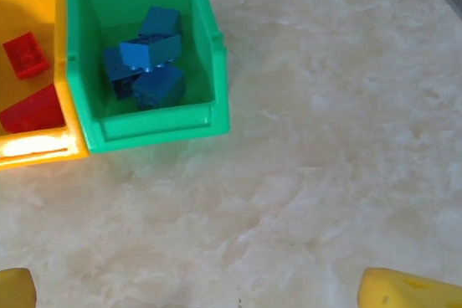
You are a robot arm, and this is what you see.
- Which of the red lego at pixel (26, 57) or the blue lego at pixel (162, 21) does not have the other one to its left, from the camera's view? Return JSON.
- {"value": "the red lego"}
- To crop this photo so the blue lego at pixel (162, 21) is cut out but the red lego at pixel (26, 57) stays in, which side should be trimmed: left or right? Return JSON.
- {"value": "right"}
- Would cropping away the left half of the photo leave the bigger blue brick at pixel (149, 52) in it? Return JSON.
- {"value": "no"}
